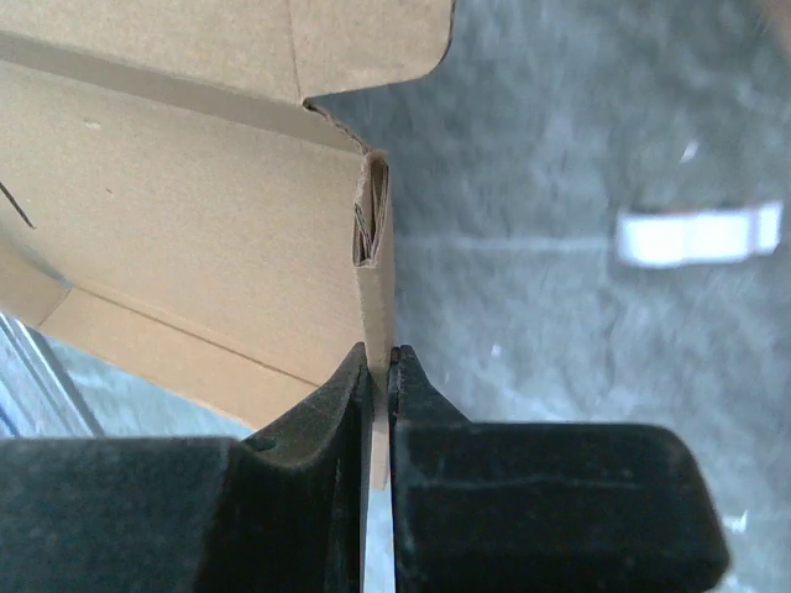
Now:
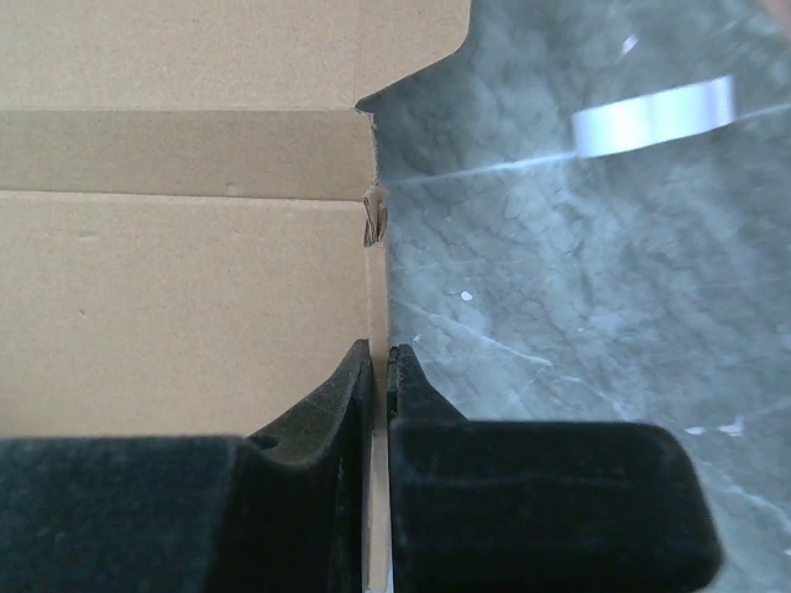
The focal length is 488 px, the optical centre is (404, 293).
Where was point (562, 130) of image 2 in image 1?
[611, 221]
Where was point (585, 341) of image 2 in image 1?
[601, 411]
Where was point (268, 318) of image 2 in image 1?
[318, 348]
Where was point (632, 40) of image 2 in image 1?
[693, 149]
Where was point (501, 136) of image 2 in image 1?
[551, 215]
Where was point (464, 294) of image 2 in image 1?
[494, 348]
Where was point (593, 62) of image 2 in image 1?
[651, 163]
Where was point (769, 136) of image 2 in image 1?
out of view
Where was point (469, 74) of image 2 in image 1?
[527, 158]
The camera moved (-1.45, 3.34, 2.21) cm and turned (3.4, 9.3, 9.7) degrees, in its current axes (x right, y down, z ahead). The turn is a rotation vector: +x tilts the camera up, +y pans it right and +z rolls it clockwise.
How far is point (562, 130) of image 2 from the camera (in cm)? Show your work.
In image 1: (611, 221)
Lens distortion: small
Without the rotation = (611, 221) rotated by (-3.4, -9.3, -9.7) degrees = (510, 228)
Parallax in y = 228 − 130 = 98 px
Pixels from centre = 228 − 293 = -65 px
Depth = (focal length × move down − pixels from centre × move ahead) ÷ parallax = (488 × 3.34 − (-65) × 2.21) ÷ 98 = (1629.92 − (-143.65)) ÷ 98 = 1773.57 ÷ 98 = 18.1 cm
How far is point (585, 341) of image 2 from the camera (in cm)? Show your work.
In image 1: (601, 411)
Lens distortion: small
Without the rotation = (601, 411) rotated by (-3.4, -9.3, -9.7) degrees = (535, 408)
Parallax in y = 408 − 341 = 67 px
Pixels from centre = 408 − 293 = 115 px
Depth = (focal length × move down − pixels from centre × move ahead) ÷ parallax = (488 × 3.34 − 115 × 2.21) ÷ 67 = (1629.92 − 254.15) ÷ 67 = 1375.77 ÷ 67 = 20.5 cm
